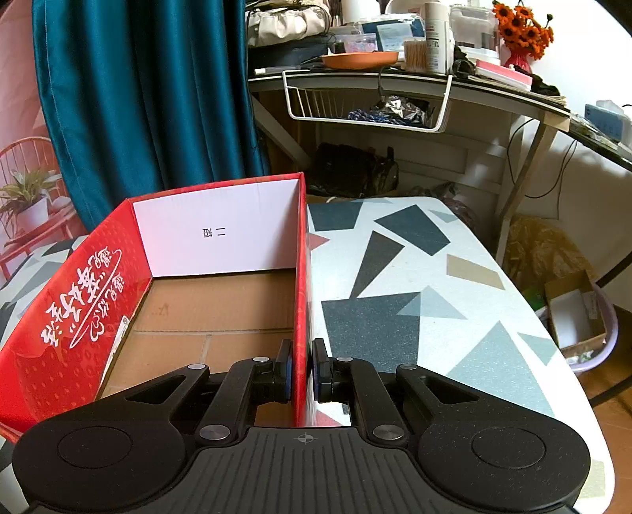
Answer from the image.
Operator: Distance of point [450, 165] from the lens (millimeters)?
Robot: Approx. 964 millimeters.
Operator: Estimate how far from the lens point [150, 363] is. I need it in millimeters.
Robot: Approx. 274 millimeters.
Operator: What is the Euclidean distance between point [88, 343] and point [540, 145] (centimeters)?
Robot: Approx. 77.3 centimeters.
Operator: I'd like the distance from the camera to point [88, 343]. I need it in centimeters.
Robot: Approx. 23.0 centimeters.
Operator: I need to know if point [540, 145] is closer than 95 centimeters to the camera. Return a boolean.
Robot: True
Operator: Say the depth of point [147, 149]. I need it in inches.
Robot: Approx. 19.3 inches.
